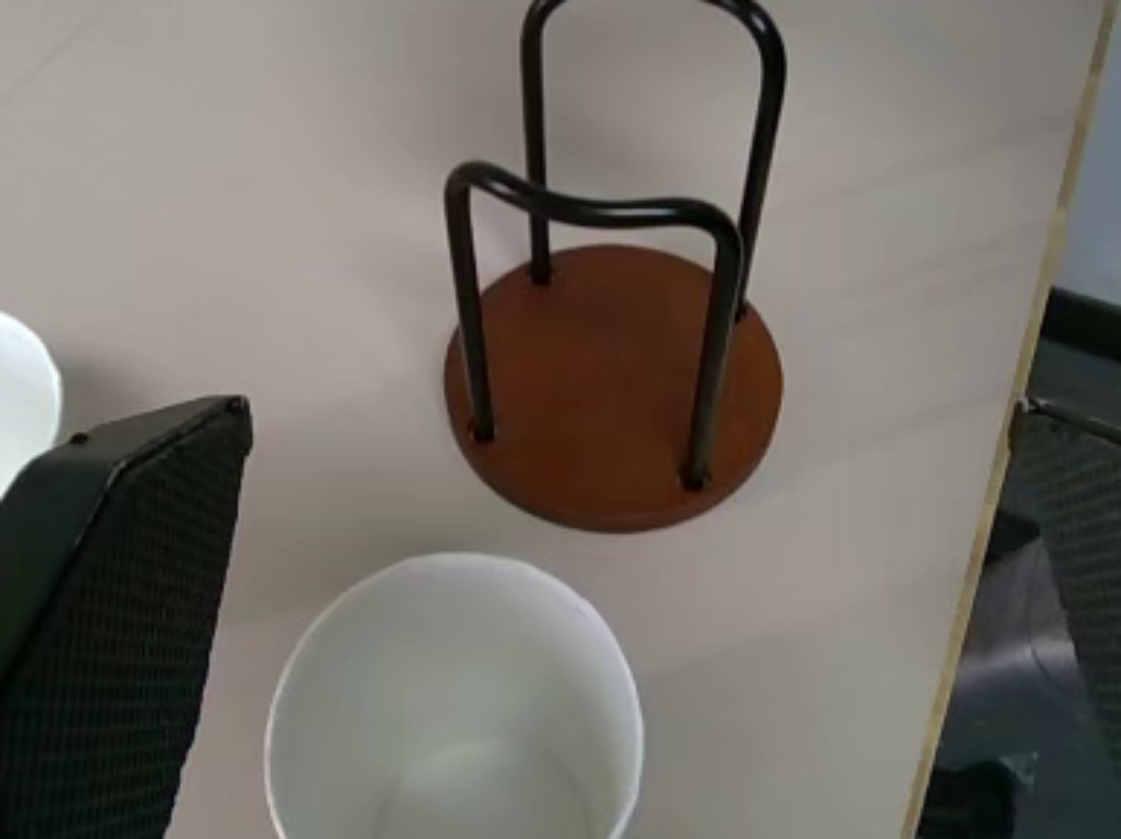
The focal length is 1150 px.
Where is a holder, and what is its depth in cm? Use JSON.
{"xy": [599, 329], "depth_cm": 36.8}
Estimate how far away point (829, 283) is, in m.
0.382
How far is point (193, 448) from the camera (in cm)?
9.0
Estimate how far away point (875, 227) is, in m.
0.396
